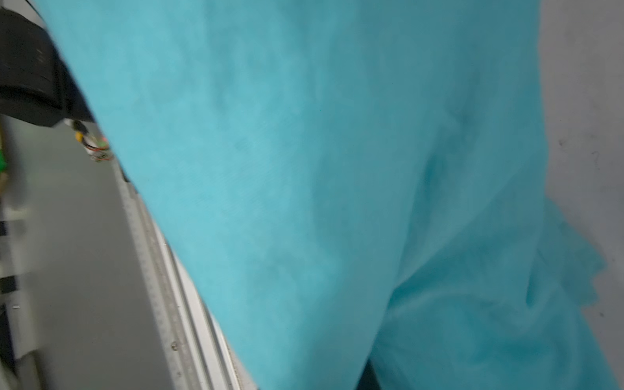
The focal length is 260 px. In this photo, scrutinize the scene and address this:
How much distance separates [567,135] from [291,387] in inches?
7.58

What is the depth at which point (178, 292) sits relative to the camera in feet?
1.07

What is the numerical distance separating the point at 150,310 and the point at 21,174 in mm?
430

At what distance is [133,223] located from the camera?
36.2 centimetres

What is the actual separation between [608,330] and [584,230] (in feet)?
0.16

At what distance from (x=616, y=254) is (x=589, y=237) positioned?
0.01 m

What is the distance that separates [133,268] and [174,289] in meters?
0.08

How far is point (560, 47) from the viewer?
149 mm

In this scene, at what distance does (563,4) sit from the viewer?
148mm

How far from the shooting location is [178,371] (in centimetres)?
33.1

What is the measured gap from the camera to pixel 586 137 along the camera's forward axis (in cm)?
14.6

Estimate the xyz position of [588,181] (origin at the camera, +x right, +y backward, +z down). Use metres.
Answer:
(0.159, -0.146, -0.008)

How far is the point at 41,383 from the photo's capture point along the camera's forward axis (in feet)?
1.65

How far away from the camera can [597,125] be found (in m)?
0.14

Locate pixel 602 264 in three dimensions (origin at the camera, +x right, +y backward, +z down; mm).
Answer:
(162, -143, 36)

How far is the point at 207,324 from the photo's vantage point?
307 millimetres

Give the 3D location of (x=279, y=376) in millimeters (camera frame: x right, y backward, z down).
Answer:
(-9, -78, 48)
